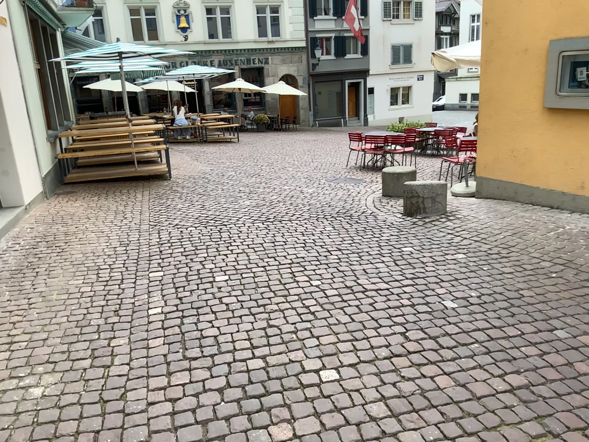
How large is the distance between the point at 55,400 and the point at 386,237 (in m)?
3.37

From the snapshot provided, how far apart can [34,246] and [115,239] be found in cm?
80

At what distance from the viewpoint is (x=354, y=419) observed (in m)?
2.17

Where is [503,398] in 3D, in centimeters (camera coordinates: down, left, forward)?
(82, -99, 226)

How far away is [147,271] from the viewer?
4.09 meters

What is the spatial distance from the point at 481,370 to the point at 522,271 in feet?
5.36

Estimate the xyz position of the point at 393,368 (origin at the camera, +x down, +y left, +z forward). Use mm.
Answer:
(762, -539, 2539)

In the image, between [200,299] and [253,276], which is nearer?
[200,299]

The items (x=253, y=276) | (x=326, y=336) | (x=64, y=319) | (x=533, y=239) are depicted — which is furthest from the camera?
(x=533, y=239)

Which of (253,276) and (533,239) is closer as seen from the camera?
(253,276)

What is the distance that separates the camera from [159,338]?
117 inches

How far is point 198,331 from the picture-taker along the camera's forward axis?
3.04m

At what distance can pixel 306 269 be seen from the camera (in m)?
4.03

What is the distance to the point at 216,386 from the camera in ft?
8.05

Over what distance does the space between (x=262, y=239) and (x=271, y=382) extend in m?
2.50

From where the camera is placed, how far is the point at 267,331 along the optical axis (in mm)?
2992

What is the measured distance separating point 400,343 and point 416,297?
2.28 feet

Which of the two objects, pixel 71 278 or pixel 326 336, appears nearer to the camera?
pixel 326 336

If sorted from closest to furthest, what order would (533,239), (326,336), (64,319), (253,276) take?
(326,336) → (64,319) → (253,276) → (533,239)

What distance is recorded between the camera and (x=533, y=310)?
3143mm

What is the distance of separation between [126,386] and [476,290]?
7.91ft

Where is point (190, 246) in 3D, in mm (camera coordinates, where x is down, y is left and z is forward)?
(241, 949, 4715)

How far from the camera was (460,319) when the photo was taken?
3041mm
